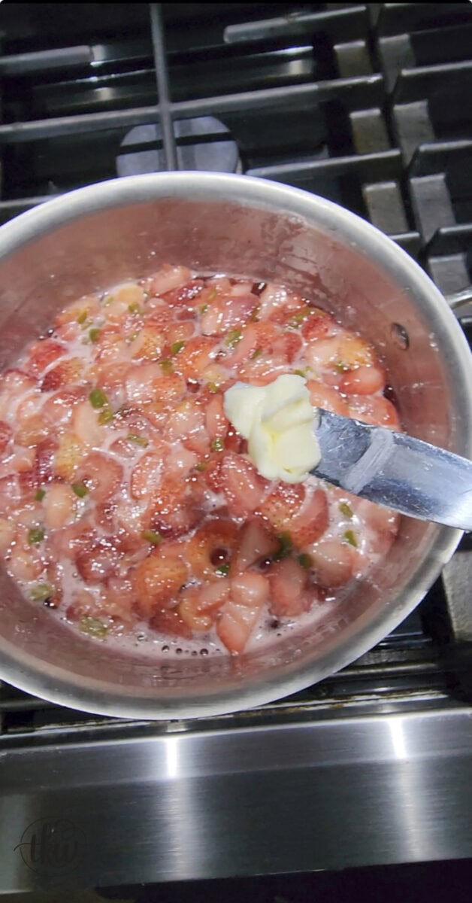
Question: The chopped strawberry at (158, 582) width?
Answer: 0.8 in

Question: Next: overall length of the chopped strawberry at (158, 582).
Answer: 1.1 in

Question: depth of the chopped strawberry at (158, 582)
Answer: 15.4 in

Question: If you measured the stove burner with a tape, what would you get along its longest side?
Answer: 2.4 in

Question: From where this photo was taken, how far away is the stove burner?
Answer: 18.6 in

